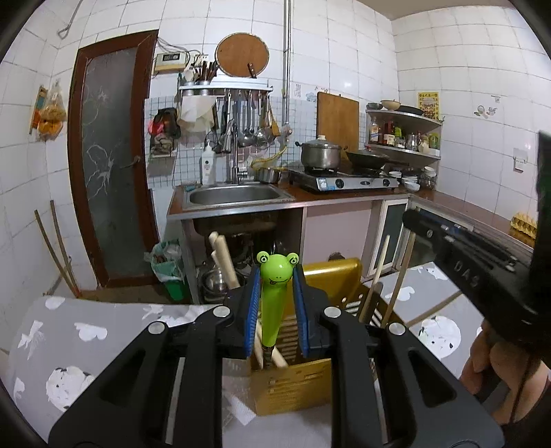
the spot at pixel (x=162, y=250) distance from lens (centimetres) = 118.1
lens-to-spot at pixel (x=212, y=276) distance (centimetres) = 113.9
the spot at pixel (x=193, y=149) depth (from camera) (centimetres) = 122.6
